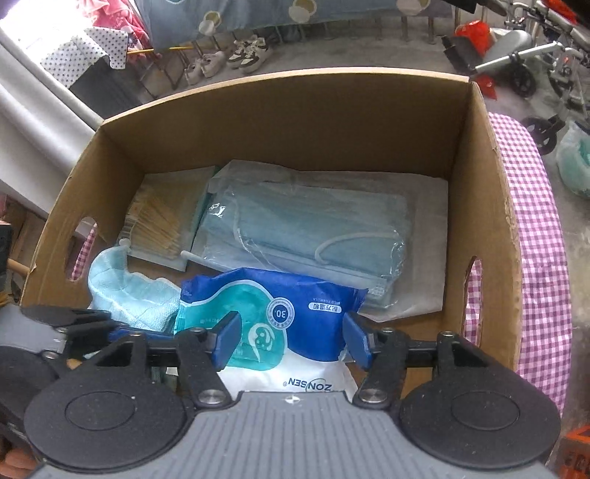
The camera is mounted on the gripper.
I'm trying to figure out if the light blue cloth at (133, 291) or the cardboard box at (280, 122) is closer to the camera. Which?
The cardboard box is in front.

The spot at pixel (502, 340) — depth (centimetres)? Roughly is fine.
The camera is 8 centimetres from the spot at pixel (502, 340).

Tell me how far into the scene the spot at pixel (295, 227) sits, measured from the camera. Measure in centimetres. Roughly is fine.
Close to 22 centimetres.

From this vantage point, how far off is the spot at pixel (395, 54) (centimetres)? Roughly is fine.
Its depth is about 99 centimetres.

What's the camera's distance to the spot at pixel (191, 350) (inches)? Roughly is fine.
Around 3 inches.

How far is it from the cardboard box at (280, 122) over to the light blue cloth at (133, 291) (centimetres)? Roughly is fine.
20 centimetres

